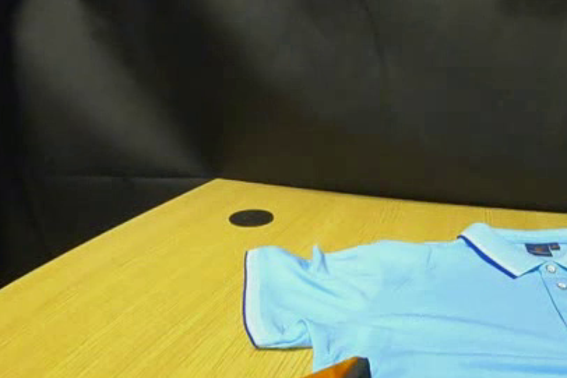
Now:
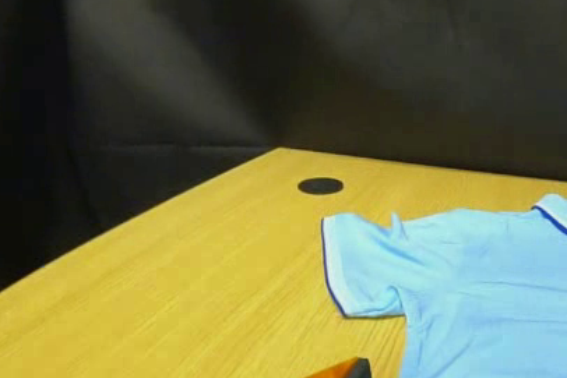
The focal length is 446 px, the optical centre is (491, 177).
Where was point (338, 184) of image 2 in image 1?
[268, 216]
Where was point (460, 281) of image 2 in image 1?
[373, 312]
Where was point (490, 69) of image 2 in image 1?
[417, 96]
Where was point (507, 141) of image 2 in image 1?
[436, 168]
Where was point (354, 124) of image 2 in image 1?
[286, 154]
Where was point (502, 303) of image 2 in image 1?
[412, 334]
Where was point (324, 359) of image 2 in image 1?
out of view
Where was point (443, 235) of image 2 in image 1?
[364, 265]
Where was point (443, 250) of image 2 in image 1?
[361, 281]
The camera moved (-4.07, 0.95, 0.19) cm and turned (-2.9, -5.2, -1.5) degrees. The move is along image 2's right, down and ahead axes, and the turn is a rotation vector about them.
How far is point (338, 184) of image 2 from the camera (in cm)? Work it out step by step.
In image 1: (268, 216)
Lens distortion: too large to triangulate
Depth ~ 50.6 cm
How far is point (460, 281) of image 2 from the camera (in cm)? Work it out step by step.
In image 1: (373, 312)
Lens distortion: too large to triangulate
Depth ~ 34.3 cm
